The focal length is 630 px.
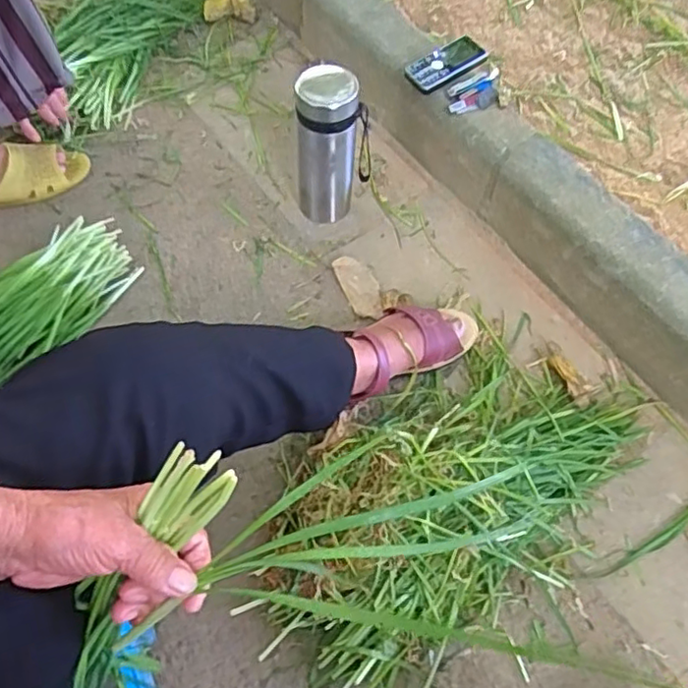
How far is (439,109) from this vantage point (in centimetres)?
95.9

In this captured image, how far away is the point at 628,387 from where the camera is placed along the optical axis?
2.902 ft

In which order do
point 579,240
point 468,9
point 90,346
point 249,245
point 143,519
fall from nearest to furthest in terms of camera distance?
point 143,519
point 90,346
point 579,240
point 249,245
point 468,9

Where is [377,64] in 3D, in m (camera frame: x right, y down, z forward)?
(0.056, -0.461, 1.033)

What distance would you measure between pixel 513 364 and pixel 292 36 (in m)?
0.79

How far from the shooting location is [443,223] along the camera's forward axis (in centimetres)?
102.3

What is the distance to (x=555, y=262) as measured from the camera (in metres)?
0.93

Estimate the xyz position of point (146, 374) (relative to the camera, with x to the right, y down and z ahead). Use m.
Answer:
(-0.139, 0.022, 0.443)

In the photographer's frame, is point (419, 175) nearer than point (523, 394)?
No

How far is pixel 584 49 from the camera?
3.632 ft

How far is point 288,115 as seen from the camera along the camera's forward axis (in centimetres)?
111.8

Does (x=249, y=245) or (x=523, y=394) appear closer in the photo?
(x=523, y=394)

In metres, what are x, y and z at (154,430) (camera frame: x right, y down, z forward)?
(-0.132, 0.061, 0.438)

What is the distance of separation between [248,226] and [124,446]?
2.100 ft

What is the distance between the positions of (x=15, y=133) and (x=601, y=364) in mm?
1013

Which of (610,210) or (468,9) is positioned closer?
(610,210)

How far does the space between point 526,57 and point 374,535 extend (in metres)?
0.86

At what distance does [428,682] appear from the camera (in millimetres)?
704

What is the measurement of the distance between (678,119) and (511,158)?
349mm

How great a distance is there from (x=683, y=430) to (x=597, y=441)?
0.14m

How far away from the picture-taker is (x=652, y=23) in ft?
3.73

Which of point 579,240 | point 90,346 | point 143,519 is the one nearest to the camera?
point 143,519

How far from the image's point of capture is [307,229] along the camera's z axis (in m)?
1.01
